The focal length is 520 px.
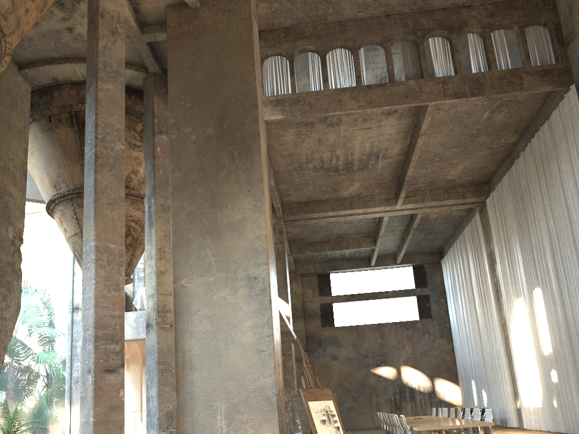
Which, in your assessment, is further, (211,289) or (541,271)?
(541,271)

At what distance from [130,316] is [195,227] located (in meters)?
8.09

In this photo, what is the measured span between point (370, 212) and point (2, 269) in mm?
16463

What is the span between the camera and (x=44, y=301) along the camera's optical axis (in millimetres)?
47496

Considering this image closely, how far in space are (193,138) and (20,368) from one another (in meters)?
46.8

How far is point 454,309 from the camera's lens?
26603mm

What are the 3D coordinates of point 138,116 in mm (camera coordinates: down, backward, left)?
(-1564, -8498, 2375)

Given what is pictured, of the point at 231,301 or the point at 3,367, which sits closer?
the point at 231,301

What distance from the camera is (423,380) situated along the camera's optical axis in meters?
27.3

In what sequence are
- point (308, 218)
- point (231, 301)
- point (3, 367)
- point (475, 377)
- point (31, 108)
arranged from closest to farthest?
point (231, 301) < point (31, 108) < point (308, 218) < point (475, 377) < point (3, 367)

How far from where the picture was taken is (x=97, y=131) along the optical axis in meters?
5.62

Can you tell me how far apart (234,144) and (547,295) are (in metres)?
12.7

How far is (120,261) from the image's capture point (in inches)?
208

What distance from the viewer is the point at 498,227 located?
1943 centimetres

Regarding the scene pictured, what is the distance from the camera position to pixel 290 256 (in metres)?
26.6

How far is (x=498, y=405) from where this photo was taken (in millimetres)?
20230

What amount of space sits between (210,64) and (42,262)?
54345 millimetres

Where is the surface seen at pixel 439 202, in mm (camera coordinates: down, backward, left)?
(-543, -20918, -5933)

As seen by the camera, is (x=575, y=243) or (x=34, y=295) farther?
(x=34, y=295)

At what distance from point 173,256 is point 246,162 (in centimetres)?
138

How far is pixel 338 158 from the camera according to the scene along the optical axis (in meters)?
17.9

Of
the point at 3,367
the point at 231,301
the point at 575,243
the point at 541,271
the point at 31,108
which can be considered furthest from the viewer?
the point at 3,367

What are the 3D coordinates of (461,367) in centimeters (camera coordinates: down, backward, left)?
(751, -2559, -867)
